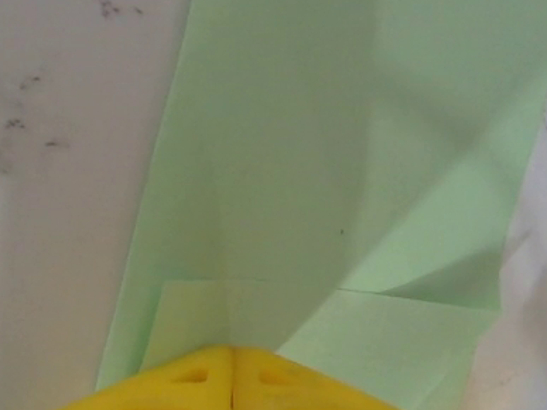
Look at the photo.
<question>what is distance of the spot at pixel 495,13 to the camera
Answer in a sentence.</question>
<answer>The camera is separated from the spot at pixel 495,13 by 120 mm.</answer>
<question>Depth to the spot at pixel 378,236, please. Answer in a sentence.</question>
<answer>The spot at pixel 378,236 lies at roughly 110 mm from the camera.</answer>
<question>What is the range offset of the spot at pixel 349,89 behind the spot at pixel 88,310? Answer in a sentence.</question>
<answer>How much farther the spot at pixel 349,89 is than the spot at pixel 88,310 from the camera: 22 mm.</answer>
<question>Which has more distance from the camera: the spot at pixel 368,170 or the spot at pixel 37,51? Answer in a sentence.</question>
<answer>In this photo, of the spot at pixel 37,51 and the spot at pixel 368,170, the more distant one is the spot at pixel 368,170.</answer>
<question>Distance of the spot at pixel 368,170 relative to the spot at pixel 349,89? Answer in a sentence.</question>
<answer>The segment joining the spot at pixel 349,89 and the spot at pixel 368,170 has a length of 16 mm.</answer>
